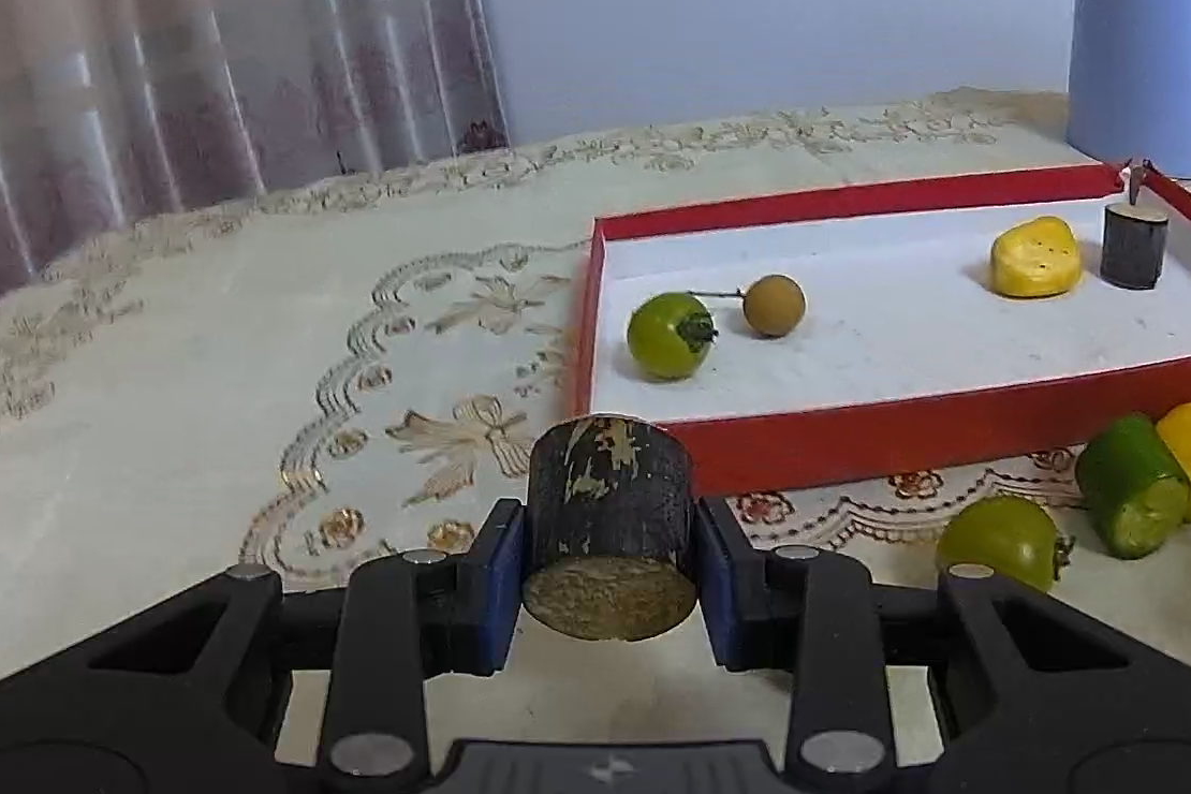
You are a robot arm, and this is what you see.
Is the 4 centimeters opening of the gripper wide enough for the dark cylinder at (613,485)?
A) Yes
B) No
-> A)
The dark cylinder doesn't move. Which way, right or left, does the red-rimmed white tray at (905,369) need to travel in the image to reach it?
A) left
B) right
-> A)
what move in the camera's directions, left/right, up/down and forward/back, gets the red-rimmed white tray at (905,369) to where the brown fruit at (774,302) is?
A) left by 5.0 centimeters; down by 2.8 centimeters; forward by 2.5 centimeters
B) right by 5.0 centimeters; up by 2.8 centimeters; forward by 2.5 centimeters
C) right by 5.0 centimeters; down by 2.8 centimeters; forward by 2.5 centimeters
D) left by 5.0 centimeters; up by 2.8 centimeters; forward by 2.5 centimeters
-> D)
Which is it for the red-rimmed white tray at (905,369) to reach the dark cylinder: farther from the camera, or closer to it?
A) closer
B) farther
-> A)
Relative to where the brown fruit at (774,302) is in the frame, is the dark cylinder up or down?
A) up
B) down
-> B)
